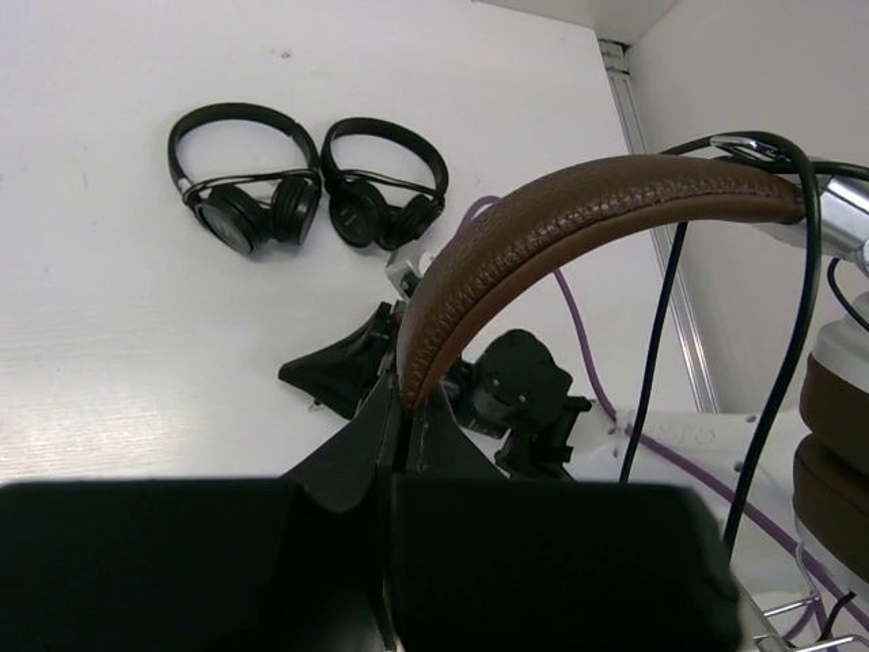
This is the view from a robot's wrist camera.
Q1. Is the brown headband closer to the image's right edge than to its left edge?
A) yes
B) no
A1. A)

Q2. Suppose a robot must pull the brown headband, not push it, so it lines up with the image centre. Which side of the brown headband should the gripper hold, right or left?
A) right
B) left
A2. B)

